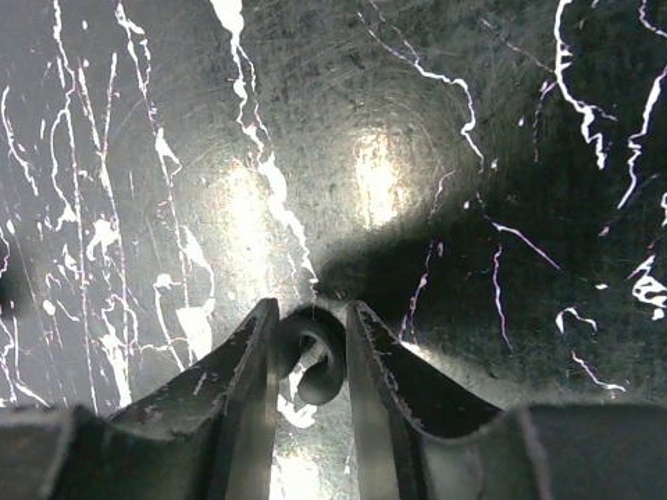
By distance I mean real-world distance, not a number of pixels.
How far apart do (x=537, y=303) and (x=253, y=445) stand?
7.3cm

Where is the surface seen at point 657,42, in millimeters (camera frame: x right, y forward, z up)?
(61, 103, 39)

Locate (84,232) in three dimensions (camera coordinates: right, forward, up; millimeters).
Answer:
(-91, 196, 6)

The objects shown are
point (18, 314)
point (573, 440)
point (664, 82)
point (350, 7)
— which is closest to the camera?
point (573, 440)

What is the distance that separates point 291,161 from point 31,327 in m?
0.158

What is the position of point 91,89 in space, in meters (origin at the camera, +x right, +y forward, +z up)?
(-0.079, 0.172, 0.052)

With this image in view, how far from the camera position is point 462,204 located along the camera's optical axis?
0.130 m

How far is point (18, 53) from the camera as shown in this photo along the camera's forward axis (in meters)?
0.182

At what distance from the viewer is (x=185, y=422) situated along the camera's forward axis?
0.224ft

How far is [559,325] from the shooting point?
0.422ft

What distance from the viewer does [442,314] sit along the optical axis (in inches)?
5.55

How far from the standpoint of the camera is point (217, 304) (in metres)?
0.177

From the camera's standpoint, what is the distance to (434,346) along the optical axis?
0.476ft

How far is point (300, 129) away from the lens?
0.142 meters

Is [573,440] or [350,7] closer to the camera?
[573,440]

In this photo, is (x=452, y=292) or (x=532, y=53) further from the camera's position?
(x=452, y=292)

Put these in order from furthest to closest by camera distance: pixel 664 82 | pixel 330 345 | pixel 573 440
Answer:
pixel 330 345 → pixel 664 82 → pixel 573 440

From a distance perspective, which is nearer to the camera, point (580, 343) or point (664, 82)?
point (664, 82)

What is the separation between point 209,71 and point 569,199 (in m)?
0.099

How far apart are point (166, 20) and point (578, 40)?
0.353 ft

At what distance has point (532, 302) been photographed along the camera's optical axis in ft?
0.425

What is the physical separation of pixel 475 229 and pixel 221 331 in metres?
0.092
